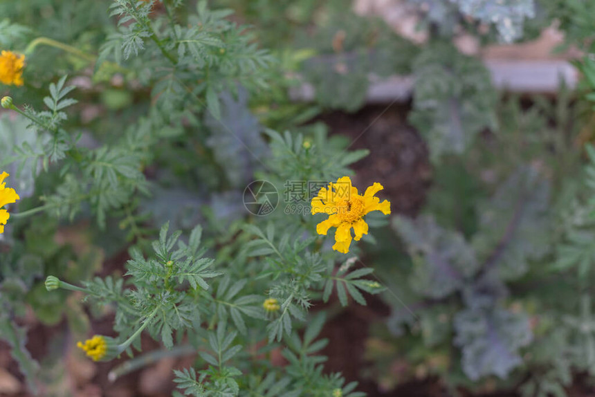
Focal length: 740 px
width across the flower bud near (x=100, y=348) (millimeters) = 16
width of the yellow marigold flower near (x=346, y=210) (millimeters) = 51
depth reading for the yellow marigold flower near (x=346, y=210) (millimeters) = 467
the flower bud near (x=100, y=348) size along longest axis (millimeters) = 29
